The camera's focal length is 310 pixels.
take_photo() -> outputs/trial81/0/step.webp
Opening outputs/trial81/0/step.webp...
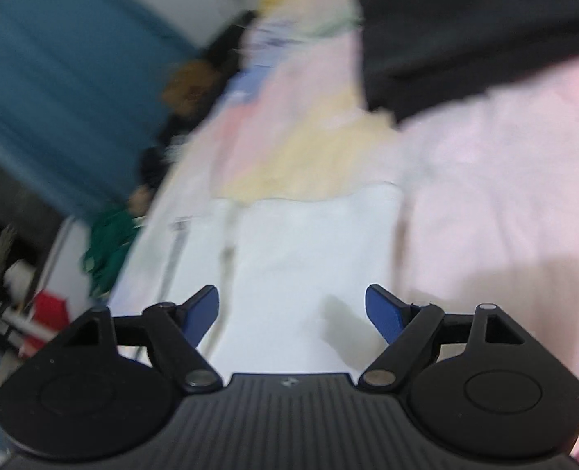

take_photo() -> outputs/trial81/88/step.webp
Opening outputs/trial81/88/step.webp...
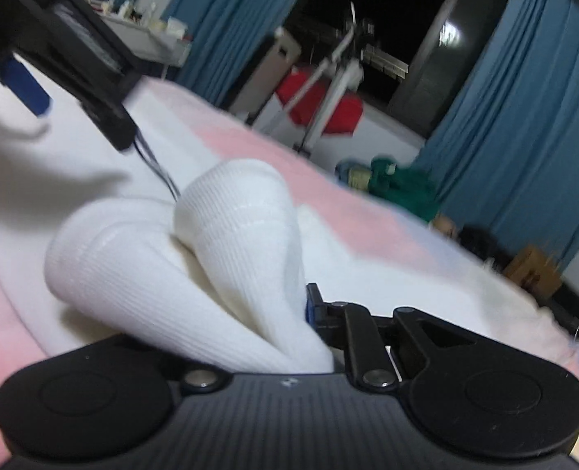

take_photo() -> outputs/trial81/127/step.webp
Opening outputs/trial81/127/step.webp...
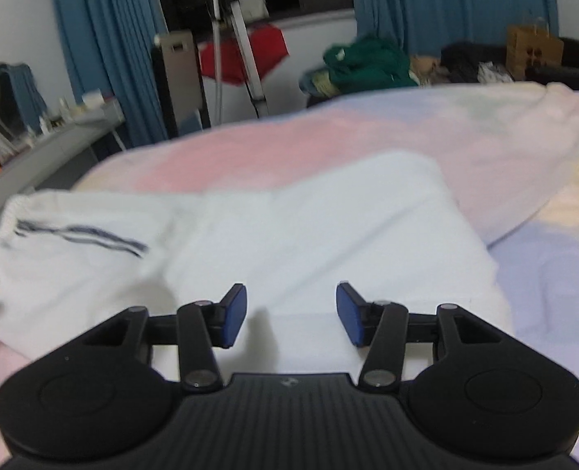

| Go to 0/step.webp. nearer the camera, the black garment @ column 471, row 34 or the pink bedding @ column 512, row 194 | pink bedding |
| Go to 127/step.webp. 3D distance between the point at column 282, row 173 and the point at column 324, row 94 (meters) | 1.068 |
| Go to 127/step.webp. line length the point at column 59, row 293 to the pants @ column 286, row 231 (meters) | 0.286 |
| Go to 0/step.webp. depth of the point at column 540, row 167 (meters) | 0.158 |
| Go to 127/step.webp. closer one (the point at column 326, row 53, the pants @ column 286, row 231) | pants @ column 286, row 231 |
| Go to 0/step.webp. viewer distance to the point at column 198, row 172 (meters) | 0.646 |
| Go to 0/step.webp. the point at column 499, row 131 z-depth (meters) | 0.193 |
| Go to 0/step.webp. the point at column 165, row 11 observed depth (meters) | 1.432 |
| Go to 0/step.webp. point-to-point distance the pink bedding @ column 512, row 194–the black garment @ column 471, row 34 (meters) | 0.161 |
